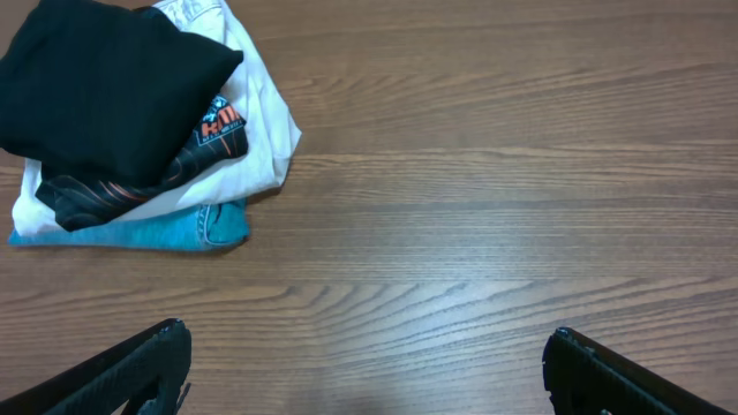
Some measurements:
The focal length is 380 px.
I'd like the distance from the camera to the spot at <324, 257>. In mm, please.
403 mm.

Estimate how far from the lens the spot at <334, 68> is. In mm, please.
515 mm from the camera.

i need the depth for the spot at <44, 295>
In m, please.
I'd estimate 0.399 m.

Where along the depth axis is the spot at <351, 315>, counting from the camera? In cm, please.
It's roughly 37.7 cm from the lens.

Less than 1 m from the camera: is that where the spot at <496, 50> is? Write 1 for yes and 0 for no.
1

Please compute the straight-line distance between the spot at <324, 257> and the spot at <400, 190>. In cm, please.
Just about 11.5 cm.

